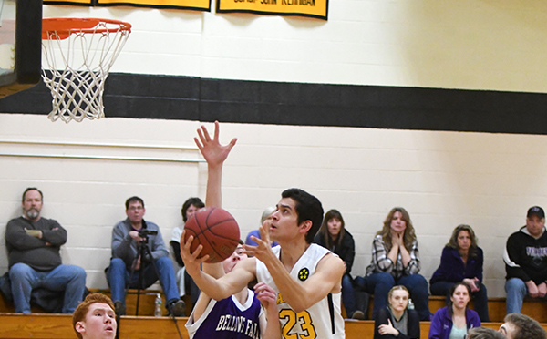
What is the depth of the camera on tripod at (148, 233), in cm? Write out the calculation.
Edge pixels: (138, 231), (157, 234)
True span ≈ 21.7 cm
Span in the image = √((157 − 138)² + (234 − 231)²) = 19 px
Focal length ≈ 1260 px
Depth = focal length × true span / span in the image = 1260 × 21.7 / 19 = 1439.1 cm
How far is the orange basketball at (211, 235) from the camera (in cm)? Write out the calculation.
Edge pixels: (211, 206), (211, 263)
True span ≈ 29.6 cm
Span in the image = 263 − 206 = 57 px
Depth = focal length × true span / span in the image = 1260 × 29.6 / 57 = 654.3 cm
